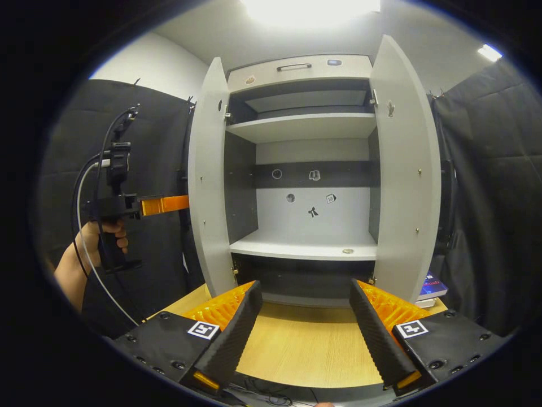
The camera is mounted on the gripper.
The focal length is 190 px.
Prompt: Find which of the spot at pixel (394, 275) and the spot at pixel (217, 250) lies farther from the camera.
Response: The spot at pixel (217, 250)

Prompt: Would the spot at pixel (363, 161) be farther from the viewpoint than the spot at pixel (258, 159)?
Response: No

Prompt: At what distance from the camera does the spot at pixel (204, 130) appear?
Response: 18.1 cm

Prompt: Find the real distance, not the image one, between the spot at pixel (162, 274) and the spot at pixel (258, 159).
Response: 38.9 cm

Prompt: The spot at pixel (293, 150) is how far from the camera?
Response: 30.0 cm

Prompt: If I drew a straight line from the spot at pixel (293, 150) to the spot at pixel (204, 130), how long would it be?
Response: 16.7 cm

